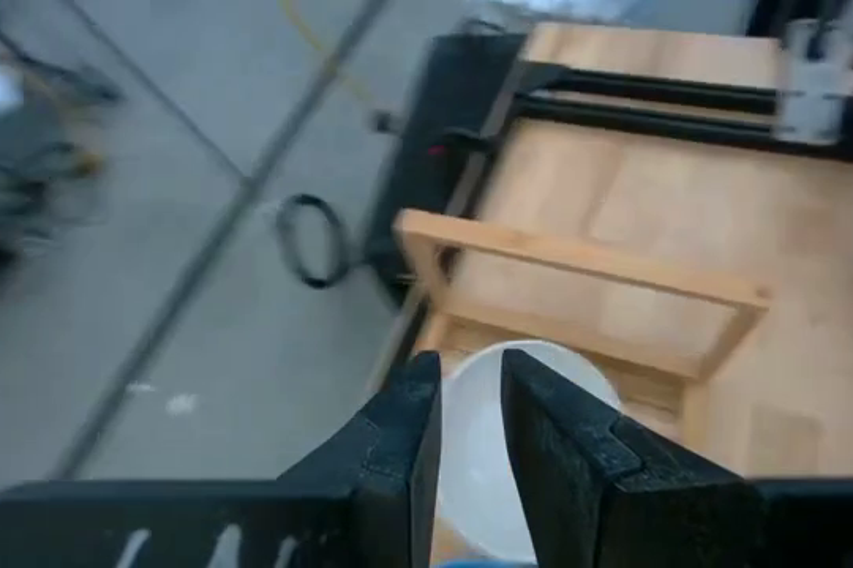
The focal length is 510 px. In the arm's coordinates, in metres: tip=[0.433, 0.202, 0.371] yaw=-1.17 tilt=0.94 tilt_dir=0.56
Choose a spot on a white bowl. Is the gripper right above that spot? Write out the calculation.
White bowl: at (479, 496)
Spot straight below the gripper: (545, 554)
Offset right in the picture ≈ -0.039 m
Offset up in the picture ≈ 0.029 m
Picture right, in the arm's axes = (cos(yaw), sin(yaw)) = (cos(-1.17), sin(-1.17)) = (0.390, -0.921)
Picture up, in the arm's axes = (-sin(yaw), cos(yaw)) = (0.921, 0.390)
Move = offset right × picture right + offset up × picture up = -0.039 × (0.390, -0.921) + 0.029 × (0.921, 0.390) = (0.011, 0.047) m
New position = tip + move = (0.433, 0.202) + (0.011, 0.047) = (0.444, 0.249) m
Length of the move = √(0.011² + 0.047²) = 0.048 m
Lined up (within 0.02 m)? 0.048 ≥ 0.02, so no
